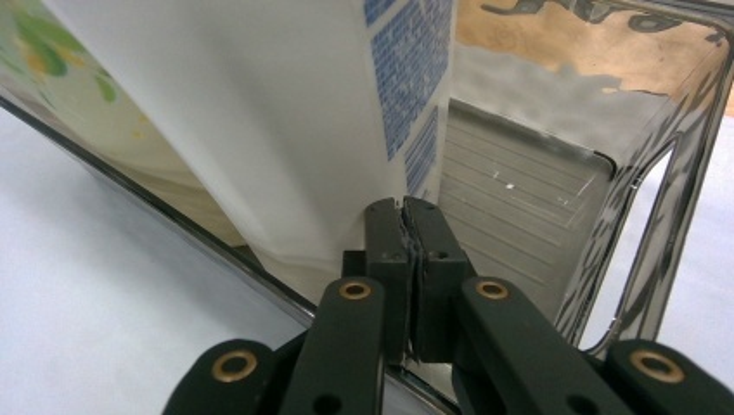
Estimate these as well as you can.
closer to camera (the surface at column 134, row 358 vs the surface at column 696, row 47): The surface at column 696, row 47
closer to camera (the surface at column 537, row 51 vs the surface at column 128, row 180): The surface at column 128, row 180
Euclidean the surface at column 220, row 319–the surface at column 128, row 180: 0.080 m
